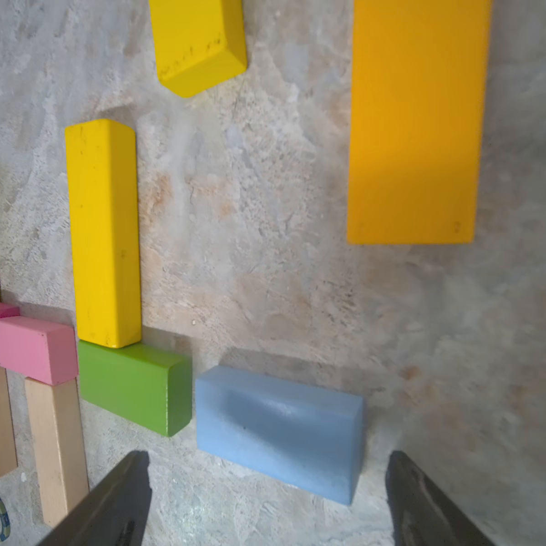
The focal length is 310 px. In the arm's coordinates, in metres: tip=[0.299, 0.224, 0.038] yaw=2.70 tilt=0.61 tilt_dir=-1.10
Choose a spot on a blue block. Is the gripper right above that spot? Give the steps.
Blue block: pixel (277, 432)
Where the gripper would land: (279, 447)
Error right in the image ≈ -0.001 m
Error up in the image ≈ 0.005 m
Image right, in the arm's axes = (cos(yaw), sin(yaw)) = (cos(2.70), sin(2.70)) = (-0.904, 0.427)
Image up, in the arm's axes = (-sin(yaw), cos(yaw)) = (-0.427, -0.904)
Move = error right · image right + error up · image up = -0.001 · (-0.904, 0.427) + 0.005 · (-0.427, -0.904) = (-0.001, -0.005) m
New position = tip + move = (0.299, 0.224) + (-0.001, -0.005) = (0.298, 0.219) m
Distance to move = √((-0.001)² + (-0.005)²) = 0.005 m
Lined up (within 0.02 m)? 0.005 < 0.02, so yes
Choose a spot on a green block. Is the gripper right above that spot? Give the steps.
Green block: pixel (133, 390)
Where the gripper would land: (279, 447)
Error right in the image ≈ -0.072 m
Error up in the image ≈ 0.005 m
Image right, in the arm's axes = (cos(yaw), sin(yaw)) = (cos(2.70), sin(2.70)) = (-0.904, 0.427)
Image up, in the arm's axes = (-sin(yaw), cos(yaw)) = (-0.427, -0.904)
Move = error right · image right + error up · image up = -0.072 · (-0.904, 0.427) + 0.005 · (-0.427, -0.904) = (0.063, -0.035) m
New position = tip + move = (0.299, 0.224) + (0.063, -0.035) = (0.362, 0.189) m
Distance to move = √(0.063² + (-0.035)²) = 0.072 m
Lined up (within 0.02 m)? 0.072 ≥ 0.02, so no
